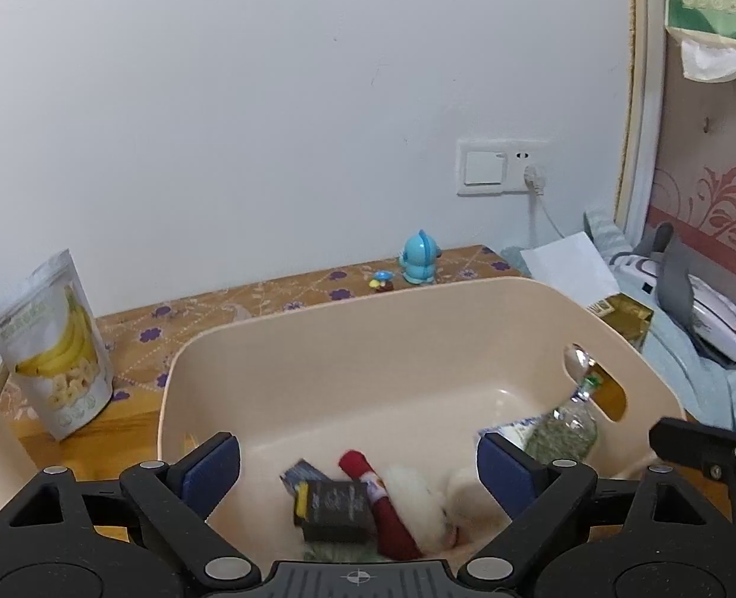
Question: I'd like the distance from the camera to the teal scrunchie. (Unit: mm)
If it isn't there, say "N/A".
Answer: N/A

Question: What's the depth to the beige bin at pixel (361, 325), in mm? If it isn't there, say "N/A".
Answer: 329

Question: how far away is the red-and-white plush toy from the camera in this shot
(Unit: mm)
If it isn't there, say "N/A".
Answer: 254

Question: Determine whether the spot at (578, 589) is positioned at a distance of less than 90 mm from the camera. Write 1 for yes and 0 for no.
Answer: 1

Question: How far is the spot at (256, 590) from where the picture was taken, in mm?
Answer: 52

